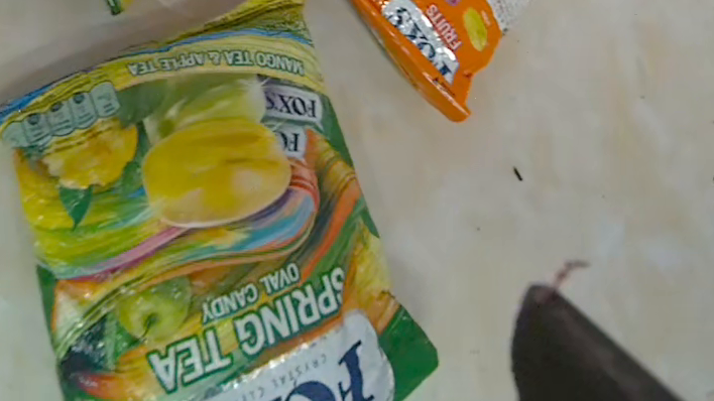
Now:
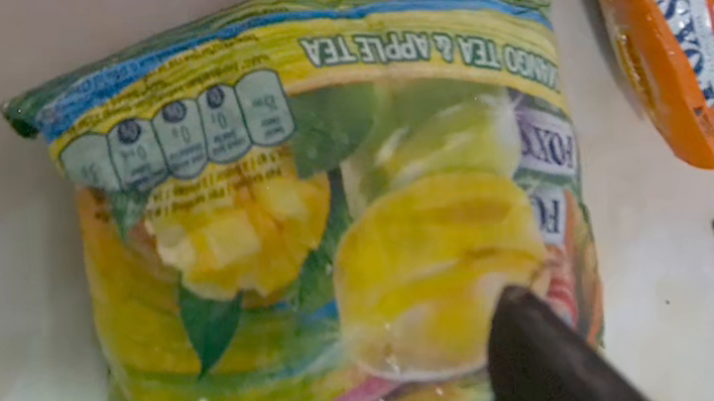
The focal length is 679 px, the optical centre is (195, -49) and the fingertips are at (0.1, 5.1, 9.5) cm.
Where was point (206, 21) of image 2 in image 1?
[81, 65]
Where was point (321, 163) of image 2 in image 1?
[132, 120]
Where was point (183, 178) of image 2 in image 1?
[61, 136]
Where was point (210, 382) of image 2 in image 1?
[79, 230]
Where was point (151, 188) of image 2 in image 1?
[45, 143]
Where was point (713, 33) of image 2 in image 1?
[434, 29]
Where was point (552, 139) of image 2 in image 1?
[294, 101]
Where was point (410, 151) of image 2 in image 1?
[189, 111]
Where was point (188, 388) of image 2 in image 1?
[67, 234]
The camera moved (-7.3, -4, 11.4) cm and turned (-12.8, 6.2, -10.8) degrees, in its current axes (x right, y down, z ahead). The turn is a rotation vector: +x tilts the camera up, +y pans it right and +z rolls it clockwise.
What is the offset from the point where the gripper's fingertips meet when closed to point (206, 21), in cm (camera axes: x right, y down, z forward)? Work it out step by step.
In image 1: (81, 65)
Lens distortion: small
With the camera's turn undone = (81, 65) rotated by (12.8, -6.2, 10.8) degrees = (0, -117)
Shift in x = 0 - 206 = -206 px
Pixels from centre = 0 - 195 = -195 px
Depth = (focal length * move right - pixels from centre * move ahead) / shift = (679 * (-7.3) - (-195) * 11.4) / (-206) = (-4956.7 - (-2223)) / (-206) = -2733.7 / (-206) = 13.3 cm
Right of the camera = (x - centre x) * depth / focal length = (206 - 195) * 13.3 / 679 = 0.2 cm
Down from the camera = (y - centre y) * depth / focal length = (21 - (-49)) * 13.3 / 679 = 1.4 cm
Offset = (right, down, depth) - fingertips = (0.2, 1.4, 13.3) - (0.1, 5.1, 9.5) = (0.1, -3.7, 3.8) cm
Would the fingertips close on that exact spot? no
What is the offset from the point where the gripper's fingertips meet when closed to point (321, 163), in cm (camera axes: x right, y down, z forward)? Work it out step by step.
In image 1: (132, 120)
Lens distortion: small
With the camera's turn undone = (132, 120) rotated by (12.8, -6.2, 10.8) degrees = (43, -54)
Shift in x = 43 - 321 = -278 px
Pixels from centre = 43 - 195 = -152 px
Depth = (focal length * move right - pixels from centre * move ahead) / shift = (679 * (-7.3) - (-152) * 11.4) / (-278) = (-4956.7 - (-1732.8)) / (-278) = -3223.9 / (-278) = 11.6 cm
Right of the camera ≈ 2.1 cm
Down from the camera ≈ 3.4 cm
Offset = (right, down, depth) - fingertips = (2.1, 3.4, 11.6) - (0.1, 5.1, 9.5) = (2.0, -1.7, 2.1) cm
Would the fingertips close on that exact spot? no
